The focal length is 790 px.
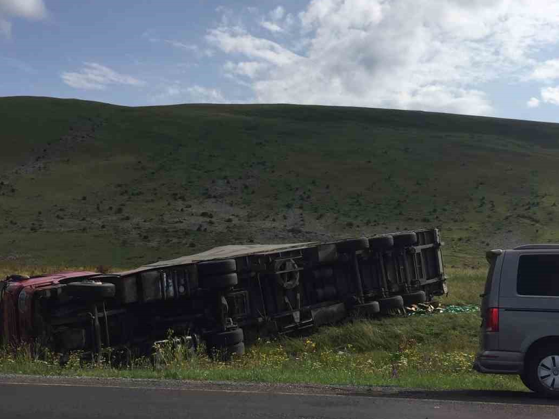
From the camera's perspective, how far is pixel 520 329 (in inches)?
370

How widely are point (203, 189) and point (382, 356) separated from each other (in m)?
52.1

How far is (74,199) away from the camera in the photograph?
2437 inches

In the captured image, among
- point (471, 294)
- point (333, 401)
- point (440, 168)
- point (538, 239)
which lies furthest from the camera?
point (440, 168)

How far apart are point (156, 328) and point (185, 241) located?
34.2 metres

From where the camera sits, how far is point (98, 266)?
128 feet

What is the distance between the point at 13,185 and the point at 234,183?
18382 mm

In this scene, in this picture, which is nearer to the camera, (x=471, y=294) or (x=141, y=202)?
(x=471, y=294)

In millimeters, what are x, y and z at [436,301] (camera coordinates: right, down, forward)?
(3938, 2312, 19538)

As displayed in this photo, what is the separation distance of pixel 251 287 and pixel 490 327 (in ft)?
21.8

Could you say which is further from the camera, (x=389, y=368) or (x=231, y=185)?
(x=231, y=185)

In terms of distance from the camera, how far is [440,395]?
9317 millimetres

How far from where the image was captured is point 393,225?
175 ft

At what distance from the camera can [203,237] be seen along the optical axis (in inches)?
1945

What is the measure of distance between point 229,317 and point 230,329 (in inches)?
8.8

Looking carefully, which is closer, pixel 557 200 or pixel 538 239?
pixel 538 239

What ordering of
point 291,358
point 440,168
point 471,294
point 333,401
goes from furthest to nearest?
point 440,168
point 471,294
point 291,358
point 333,401

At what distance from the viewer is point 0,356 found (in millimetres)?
12534

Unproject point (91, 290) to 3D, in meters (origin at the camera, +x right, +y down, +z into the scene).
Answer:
(-2.97, 1.29, 12.58)

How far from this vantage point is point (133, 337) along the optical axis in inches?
535

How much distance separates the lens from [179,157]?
257 ft

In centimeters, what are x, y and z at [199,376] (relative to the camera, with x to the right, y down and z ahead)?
(-109, 229, 1081)

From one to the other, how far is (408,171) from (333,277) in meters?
57.7
